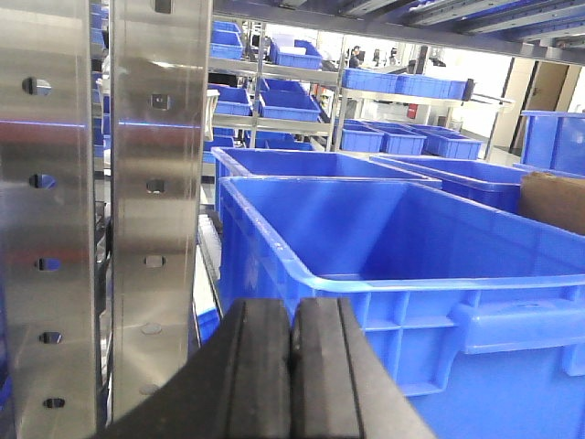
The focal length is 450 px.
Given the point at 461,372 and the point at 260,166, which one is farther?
the point at 260,166

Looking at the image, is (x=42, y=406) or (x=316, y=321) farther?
(x=42, y=406)

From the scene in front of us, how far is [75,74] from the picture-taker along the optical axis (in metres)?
0.22

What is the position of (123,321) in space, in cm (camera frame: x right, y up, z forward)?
(-10.1, -7.8, 28.9)

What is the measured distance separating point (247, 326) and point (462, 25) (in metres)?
1.16

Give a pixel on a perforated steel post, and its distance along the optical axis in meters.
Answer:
(73, 210), 0.241 meters

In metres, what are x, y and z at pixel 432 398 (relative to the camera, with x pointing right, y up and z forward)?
(0.101, -0.135, 0.306)

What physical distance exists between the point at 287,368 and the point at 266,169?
94.8 centimetres

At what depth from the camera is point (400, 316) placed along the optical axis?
0.28 metres

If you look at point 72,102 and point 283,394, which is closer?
point 283,394

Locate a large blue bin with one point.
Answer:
[383,274]

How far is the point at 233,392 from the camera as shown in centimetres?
7.7

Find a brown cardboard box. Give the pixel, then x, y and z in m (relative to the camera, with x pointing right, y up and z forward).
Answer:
[552, 202], at (0.429, -0.006, 0.722)

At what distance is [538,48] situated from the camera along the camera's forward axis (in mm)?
1188

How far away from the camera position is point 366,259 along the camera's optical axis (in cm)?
73.9

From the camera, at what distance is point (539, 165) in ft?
3.84

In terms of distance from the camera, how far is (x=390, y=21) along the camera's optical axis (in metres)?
1.06

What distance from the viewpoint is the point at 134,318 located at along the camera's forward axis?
292mm

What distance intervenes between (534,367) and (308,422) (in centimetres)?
32.3

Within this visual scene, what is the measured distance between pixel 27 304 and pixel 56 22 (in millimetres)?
151
